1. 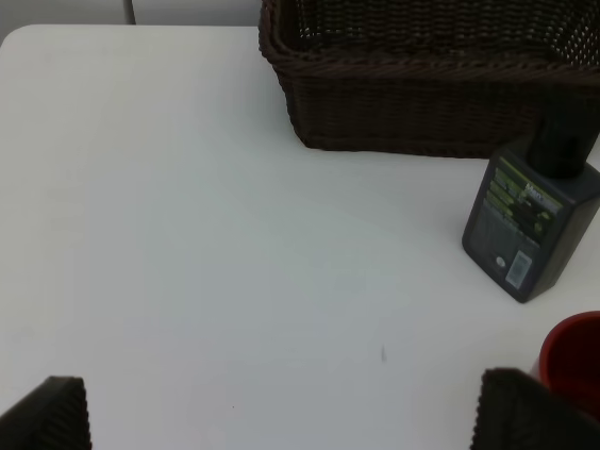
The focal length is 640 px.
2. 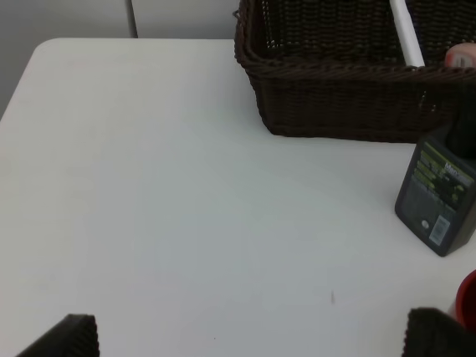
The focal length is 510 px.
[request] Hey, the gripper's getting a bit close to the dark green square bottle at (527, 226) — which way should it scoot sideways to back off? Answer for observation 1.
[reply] left
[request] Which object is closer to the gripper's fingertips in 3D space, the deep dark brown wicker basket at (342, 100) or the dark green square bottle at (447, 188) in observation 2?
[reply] the dark green square bottle
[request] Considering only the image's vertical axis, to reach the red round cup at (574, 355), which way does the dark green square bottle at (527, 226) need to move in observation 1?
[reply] down
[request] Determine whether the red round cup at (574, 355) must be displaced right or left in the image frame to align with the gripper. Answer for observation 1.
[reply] left
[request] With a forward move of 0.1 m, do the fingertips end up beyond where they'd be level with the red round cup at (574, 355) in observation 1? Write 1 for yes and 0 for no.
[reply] 0
